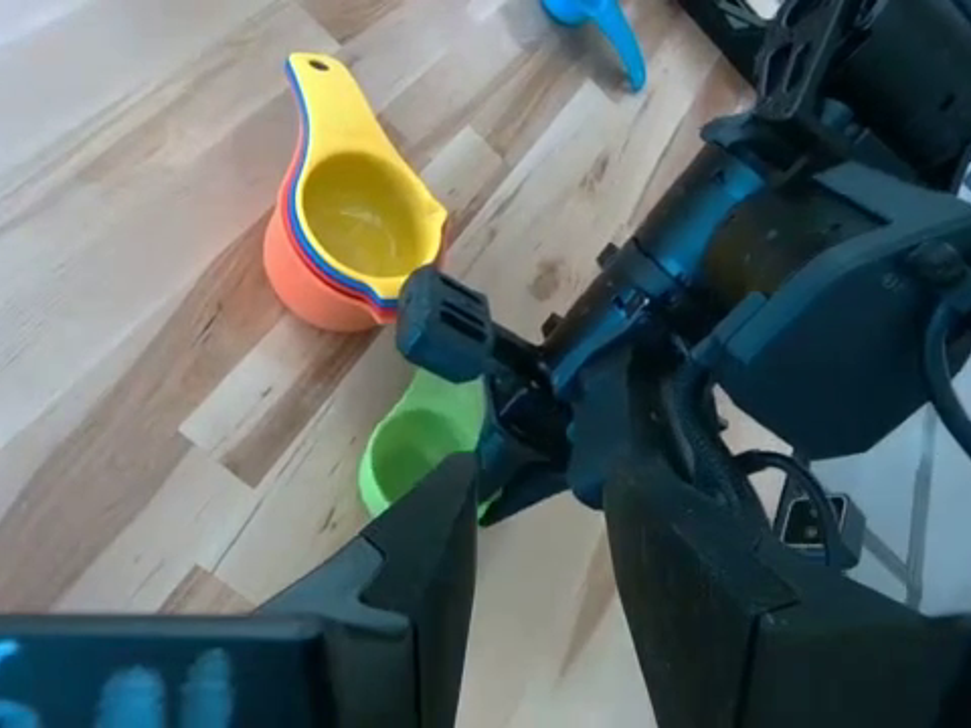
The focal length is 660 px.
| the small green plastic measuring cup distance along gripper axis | 20.8 centimetres. |
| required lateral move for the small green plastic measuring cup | Left. |
